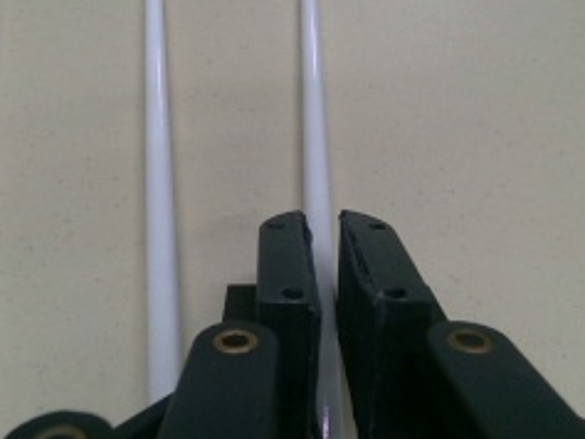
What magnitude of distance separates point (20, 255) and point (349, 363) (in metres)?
0.073

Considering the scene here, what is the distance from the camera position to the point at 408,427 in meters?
0.077

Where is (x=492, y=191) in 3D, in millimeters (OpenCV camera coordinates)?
(50, -7, 136)

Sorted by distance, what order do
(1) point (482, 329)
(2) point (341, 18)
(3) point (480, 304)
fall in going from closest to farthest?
(1) point (482, 329)
(3) point (480, 304)
(2) point (341, 18)

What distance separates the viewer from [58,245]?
11.3cm

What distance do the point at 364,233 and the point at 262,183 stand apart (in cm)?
4.3

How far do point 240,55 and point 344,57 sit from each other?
0.030m

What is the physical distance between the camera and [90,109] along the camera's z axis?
13.3cm

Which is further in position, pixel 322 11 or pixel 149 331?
pixel 322 11

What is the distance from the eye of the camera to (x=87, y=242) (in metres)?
0.114

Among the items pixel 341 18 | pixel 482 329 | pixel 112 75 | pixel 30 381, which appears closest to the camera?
pixel 482 329

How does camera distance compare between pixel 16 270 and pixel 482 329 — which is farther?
pixel 16 270

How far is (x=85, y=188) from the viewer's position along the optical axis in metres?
0.121

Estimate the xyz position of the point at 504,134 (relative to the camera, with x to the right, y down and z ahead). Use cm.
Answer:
(5.7, -2.3, 14.6)

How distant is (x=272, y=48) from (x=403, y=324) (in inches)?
4.05

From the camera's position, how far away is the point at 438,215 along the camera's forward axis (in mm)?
130

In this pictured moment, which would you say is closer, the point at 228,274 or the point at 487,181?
the point at 228,274

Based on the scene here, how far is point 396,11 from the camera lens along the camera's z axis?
6.60 inches

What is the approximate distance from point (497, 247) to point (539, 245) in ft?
0.035

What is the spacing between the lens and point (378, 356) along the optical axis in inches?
2.95

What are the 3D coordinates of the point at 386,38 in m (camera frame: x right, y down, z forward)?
(0.028, -0.054, 0.161)

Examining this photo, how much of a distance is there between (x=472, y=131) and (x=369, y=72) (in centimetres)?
3.3

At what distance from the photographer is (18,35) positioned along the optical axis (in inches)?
5.65
